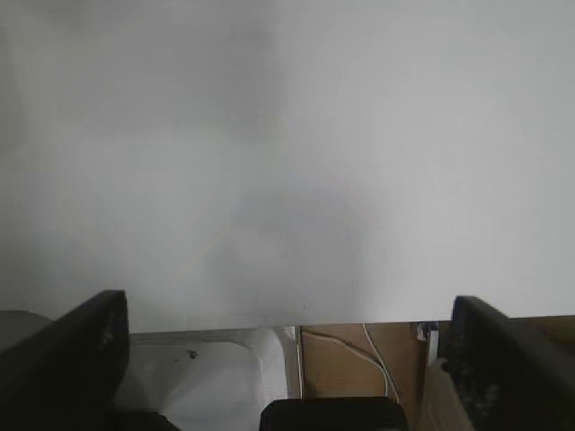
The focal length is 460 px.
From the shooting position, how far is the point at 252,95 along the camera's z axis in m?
0.269

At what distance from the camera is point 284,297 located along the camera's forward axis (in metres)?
0.308

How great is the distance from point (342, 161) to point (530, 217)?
0.122 metres

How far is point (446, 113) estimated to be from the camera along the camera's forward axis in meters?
0.269

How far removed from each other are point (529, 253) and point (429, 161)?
0.296 ft

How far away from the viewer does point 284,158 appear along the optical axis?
0.280 meters

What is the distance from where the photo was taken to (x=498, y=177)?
280 millimetres

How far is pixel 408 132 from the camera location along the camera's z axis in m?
0.273

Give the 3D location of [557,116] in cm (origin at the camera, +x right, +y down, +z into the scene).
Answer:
(15.4, -5.2, 26.8)

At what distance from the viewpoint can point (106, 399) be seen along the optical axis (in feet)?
0.358

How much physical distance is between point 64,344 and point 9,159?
0.240m

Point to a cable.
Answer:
[365,356]

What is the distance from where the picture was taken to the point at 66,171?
28.6 centimetres

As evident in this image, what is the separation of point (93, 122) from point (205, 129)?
0.217ft

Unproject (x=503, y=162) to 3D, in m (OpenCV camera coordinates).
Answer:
(0.127, -0.026, 0.277)
